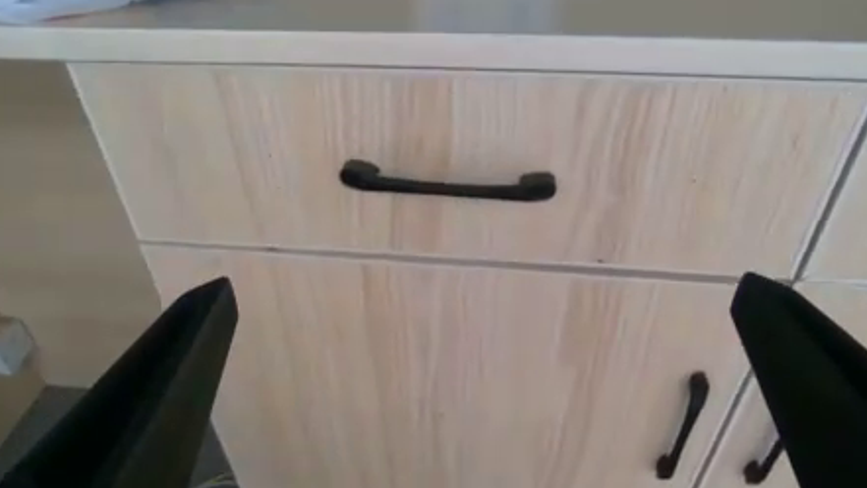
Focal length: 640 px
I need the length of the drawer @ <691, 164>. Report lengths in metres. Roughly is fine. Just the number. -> 0.45
